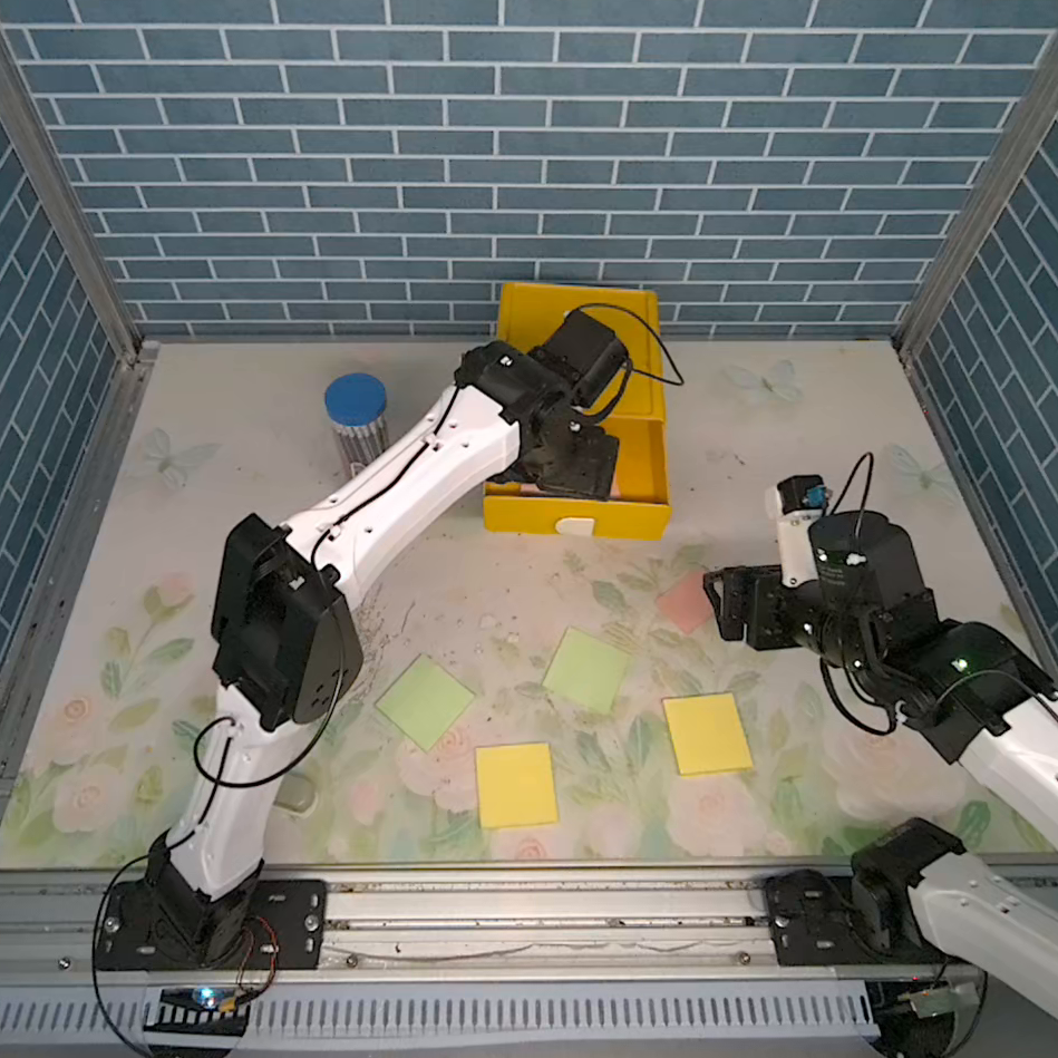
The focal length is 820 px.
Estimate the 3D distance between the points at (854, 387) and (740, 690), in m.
0.520
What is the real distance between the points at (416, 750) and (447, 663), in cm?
9.9
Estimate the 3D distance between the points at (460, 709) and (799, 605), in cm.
38.6
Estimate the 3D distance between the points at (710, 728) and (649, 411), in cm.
34.3
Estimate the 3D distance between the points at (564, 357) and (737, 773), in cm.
49.0
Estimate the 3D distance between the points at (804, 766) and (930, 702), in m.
0.366
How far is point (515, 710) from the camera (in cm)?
88.5
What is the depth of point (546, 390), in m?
0.606
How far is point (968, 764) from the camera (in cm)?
53.0
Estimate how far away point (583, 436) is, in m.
0.784
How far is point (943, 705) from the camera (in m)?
0.526
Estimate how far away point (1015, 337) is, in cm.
103.3
